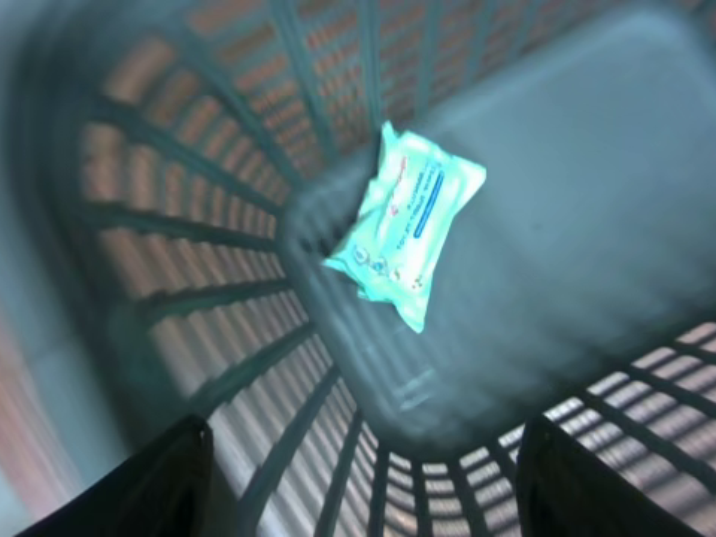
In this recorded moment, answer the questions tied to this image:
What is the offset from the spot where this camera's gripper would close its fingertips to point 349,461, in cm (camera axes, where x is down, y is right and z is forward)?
(7.8, -0.4, 18.5)

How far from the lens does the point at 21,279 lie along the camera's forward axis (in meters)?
0.129

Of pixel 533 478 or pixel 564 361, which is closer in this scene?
pixel 533 478

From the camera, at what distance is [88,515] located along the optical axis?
59 millimetres

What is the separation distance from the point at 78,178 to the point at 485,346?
0.285 m

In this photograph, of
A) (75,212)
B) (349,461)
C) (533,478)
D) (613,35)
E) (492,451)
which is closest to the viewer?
(533,478)

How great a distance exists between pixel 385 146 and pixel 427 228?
65 millimetres

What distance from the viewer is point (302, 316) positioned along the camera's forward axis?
0.336 m

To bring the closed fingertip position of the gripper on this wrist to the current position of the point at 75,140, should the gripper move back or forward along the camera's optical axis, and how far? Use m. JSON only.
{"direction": "forward", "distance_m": 0.061}

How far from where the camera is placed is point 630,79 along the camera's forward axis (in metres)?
0.362

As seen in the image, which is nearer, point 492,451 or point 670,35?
point 492,451

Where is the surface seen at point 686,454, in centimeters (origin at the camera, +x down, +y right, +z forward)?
(9.3, 16.4, 23.9)

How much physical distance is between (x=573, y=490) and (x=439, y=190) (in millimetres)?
279

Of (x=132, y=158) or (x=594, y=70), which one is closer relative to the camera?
(x=132, y=158)

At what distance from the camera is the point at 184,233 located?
0.220 meters

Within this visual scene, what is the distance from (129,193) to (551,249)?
0.289 m

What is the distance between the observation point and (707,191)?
1.161ft

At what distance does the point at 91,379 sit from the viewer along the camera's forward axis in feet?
0.431

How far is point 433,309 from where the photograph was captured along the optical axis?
0.360 meters

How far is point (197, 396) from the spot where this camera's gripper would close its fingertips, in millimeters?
96

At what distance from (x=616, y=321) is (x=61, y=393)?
35.1cm

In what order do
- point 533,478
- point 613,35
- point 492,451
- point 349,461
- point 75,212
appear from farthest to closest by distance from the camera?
1. point 613,35
2. point 492,451
3. point 349,461
4. point 75,212
5. point 533,478

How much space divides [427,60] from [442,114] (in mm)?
86

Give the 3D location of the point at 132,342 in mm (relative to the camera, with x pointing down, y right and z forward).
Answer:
(24, -72, 155)

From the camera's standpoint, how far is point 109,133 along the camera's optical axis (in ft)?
0.556

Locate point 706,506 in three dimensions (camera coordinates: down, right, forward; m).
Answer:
(0.103, 0.150, 0.207)

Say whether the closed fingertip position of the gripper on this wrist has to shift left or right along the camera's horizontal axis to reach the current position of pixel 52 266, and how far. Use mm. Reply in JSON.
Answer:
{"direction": "left", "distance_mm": 87}
